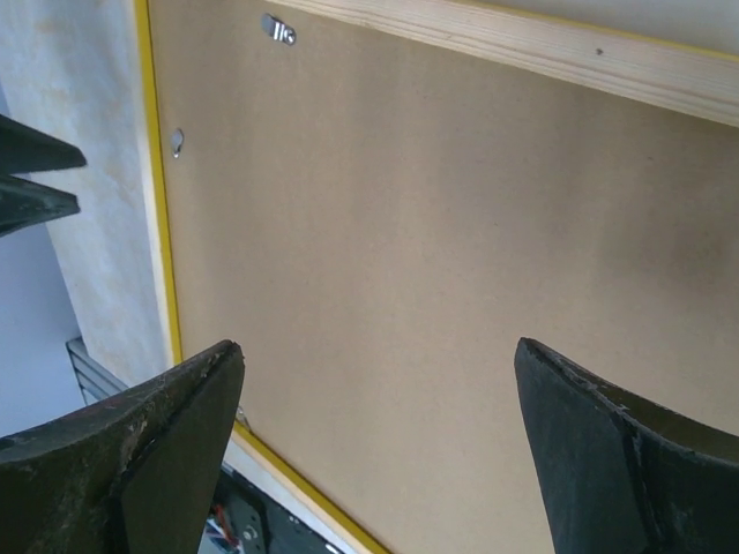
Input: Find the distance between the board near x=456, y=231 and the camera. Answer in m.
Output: 0.211 meters
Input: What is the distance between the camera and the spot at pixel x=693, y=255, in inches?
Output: 6.2 inches
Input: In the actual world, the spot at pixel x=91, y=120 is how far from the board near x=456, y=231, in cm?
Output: 34.4 centimeters
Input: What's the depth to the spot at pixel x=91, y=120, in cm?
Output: 40.9 centimeters
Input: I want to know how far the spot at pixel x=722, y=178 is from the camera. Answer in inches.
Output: 5.7 inches
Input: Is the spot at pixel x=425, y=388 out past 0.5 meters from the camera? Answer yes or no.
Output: No
